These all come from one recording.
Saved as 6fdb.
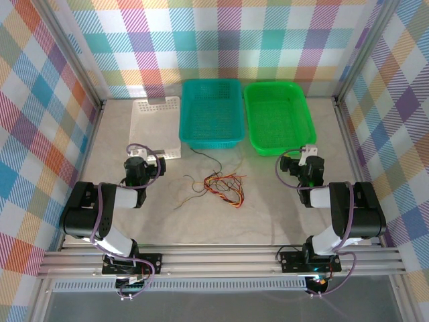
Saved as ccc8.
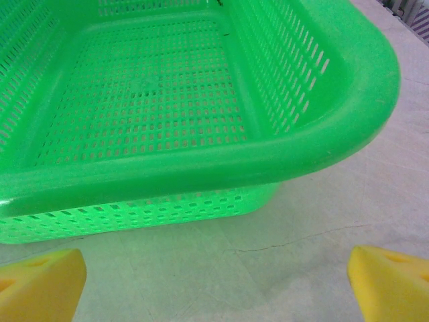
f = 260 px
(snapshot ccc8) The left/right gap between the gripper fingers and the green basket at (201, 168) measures 0.4 centimeters left.
